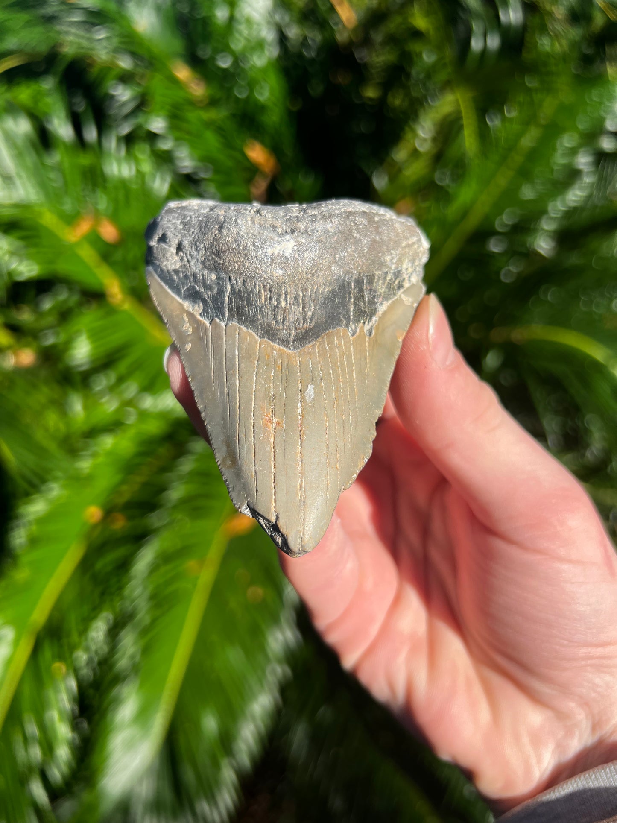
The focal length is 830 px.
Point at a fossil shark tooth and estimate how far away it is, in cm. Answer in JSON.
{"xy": [287, 341], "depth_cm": 20.1}
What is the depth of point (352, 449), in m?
0.203
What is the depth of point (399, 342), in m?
0.212
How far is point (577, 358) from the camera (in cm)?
28.8
